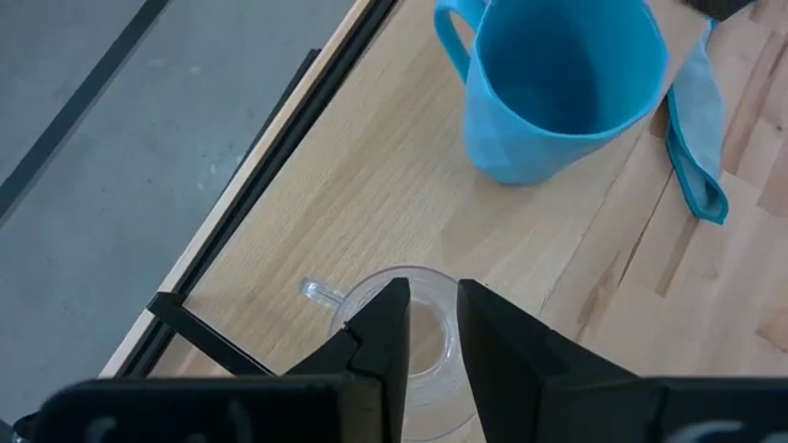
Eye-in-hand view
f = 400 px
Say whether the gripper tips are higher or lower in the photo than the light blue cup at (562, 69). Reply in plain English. The gripper tips are lower in the photo.
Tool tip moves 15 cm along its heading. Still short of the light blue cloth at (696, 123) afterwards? Yep
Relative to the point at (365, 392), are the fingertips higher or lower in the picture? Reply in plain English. The fingertips are higher in the picture.
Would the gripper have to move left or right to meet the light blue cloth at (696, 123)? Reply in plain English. With respect to the fingers, the light blue cloth at (696, 123) is located on the right.
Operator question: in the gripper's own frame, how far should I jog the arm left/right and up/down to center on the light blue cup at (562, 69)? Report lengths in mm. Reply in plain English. The alignment correction needed for the light blue cup at (562, 69) in gripper coordinates is 84 mm to the right and 62 mm up.
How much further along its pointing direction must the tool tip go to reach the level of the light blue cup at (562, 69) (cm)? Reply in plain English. Counting only the direction the gripper points, the light blue cup at (562, 69) is ahead of the jaw tips by 15.0 cm.
